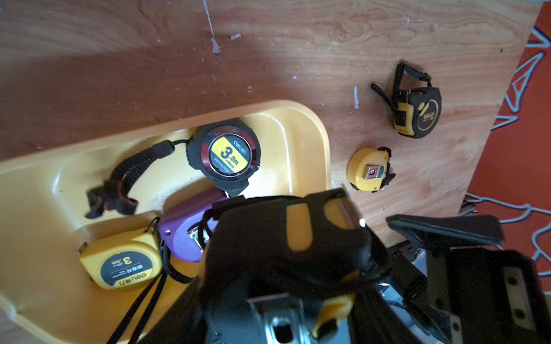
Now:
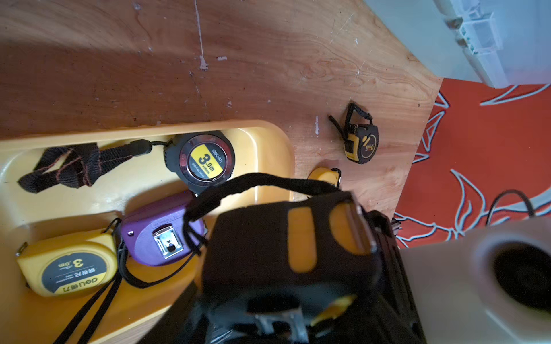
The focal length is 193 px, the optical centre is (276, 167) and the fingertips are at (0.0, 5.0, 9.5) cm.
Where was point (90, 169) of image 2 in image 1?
[125, 176]
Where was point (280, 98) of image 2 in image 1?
[308, 72]
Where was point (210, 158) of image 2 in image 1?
[232, 151]
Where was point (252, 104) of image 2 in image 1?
[275, 84]
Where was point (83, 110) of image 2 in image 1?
[109, 116]
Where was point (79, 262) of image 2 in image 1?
[128, 259]
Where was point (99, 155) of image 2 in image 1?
[130, 160]
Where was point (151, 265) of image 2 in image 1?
[191, 261]
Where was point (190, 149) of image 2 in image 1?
[210, 144]
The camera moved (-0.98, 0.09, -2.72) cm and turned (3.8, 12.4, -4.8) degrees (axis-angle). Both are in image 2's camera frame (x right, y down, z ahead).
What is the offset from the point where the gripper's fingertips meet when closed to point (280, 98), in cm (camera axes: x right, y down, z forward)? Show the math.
Same point in image 1: (308, 72)
Lens distortion: small
With the camera's turn undone = (308, 72) rotated by (-3.8, -12.4, 4.8) degrees = (273, 90)
Parallax in y = 90 - 98 = -8 px, too small to triangulate
Depth: about 25.0 cm
Right of the camera: about 0.5 cm
Down from the camera: about -8.4 cm
Offset = (right, down, depth) - fingertips = (0.5, -8.4, 25.0) - (0.0, 5.0, 9.5) = (0.5, -13.4, 15.5) cm
Is that point where the fingertips would close? no
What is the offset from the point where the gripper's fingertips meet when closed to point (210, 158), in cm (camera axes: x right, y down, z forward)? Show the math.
Same point in image 1: (232, 151)
Lens distortion: small
With the camera's turn undone = (232, 151) rotated by (-3.8, -12.4, 4.8) degrees = (186, 157)
Parallax in x = 186 - 210 = -24 px
Pixels from centre = 186 - 276 = -90 px
Depth = (focal length * move right - pixels from centre * move ahead) / parallax = (193 * (-0.98) - (-90) * (-2.72)) / (-24) = (-189.14 - 244.8) / (-24) = -433.94 / (-24) = 18.1 cm
Right of the camera = (x - centre x) * depth / focal length = (210 - 276) * 18.1 / 193 = -6.2 cm
Down from the camera = (y - centre y) * depth / focal length = (158 - 167) * 18.1 / 193 = -0.8 cm
Offset = (right, down, depth) - fingertips = (-6.2, -0.8, 18.1) - (0.0, 5.0, 9.5) = (-6.2, -5.8, 8.6) cm
Is that point where the fingertips would close? no
